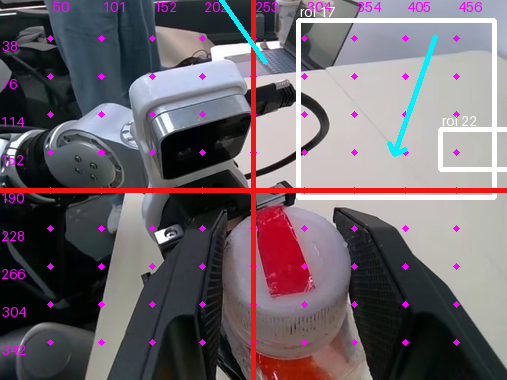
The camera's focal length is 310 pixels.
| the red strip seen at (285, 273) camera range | 8 centimeters. |
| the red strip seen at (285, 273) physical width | 1 centimeter. |
